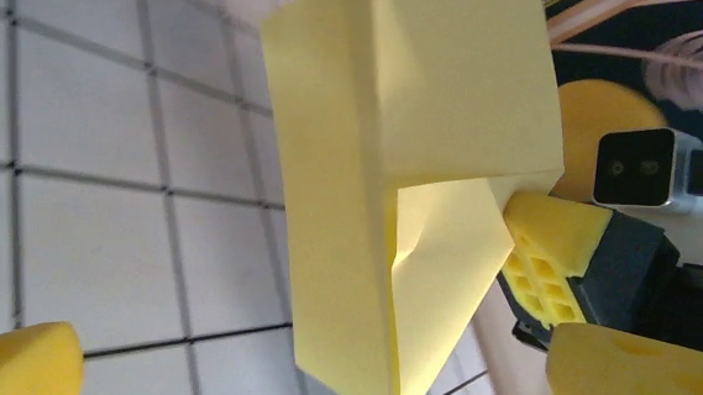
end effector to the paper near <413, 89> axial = 12.3 centimeters
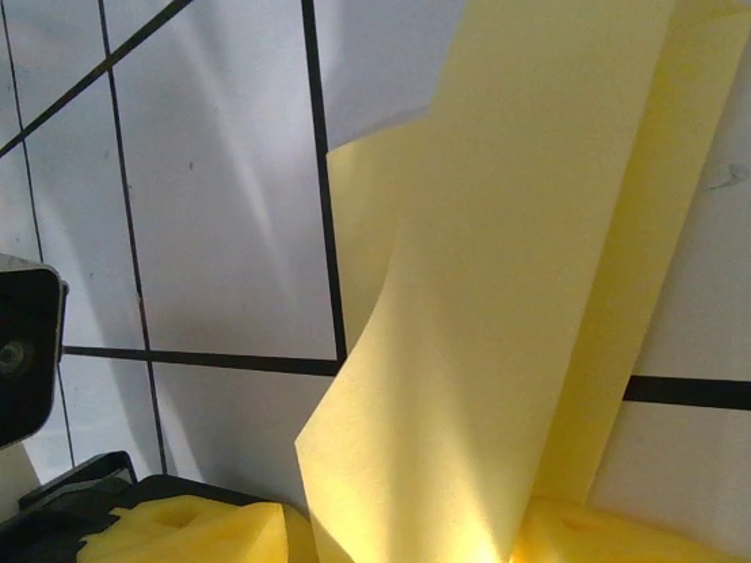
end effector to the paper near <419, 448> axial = 0.9 centimeters
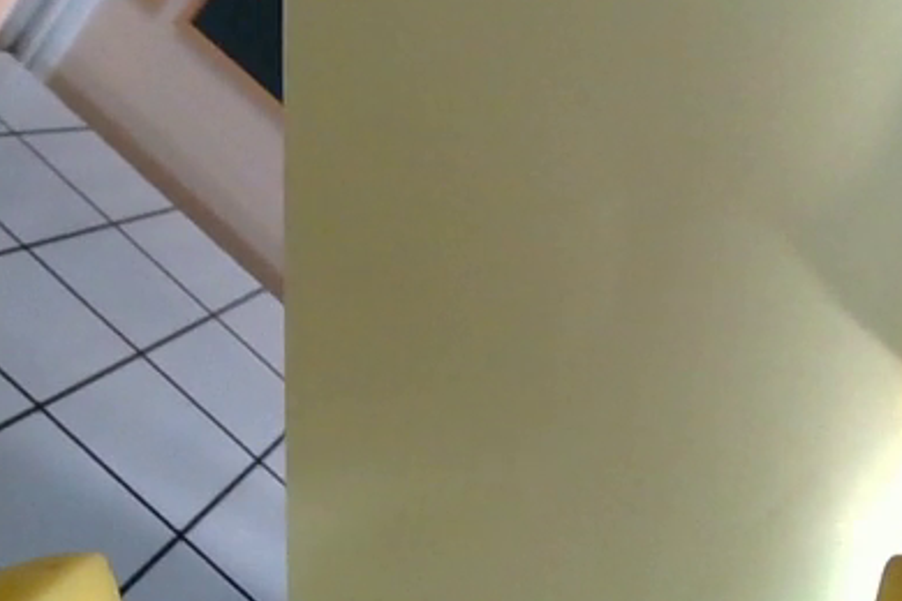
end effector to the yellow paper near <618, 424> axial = 4.0 centimeters
